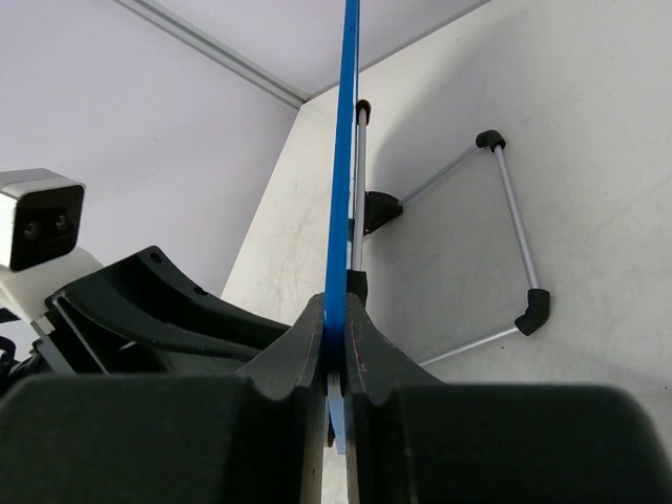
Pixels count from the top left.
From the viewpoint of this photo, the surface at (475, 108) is 34 cm away.
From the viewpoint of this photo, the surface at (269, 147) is 84 cm away.
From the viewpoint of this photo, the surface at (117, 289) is 19 cm away.
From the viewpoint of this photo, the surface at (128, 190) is 74 cm away.
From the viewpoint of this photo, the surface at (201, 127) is 77 cm away.
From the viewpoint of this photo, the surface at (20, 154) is 66 cm away.
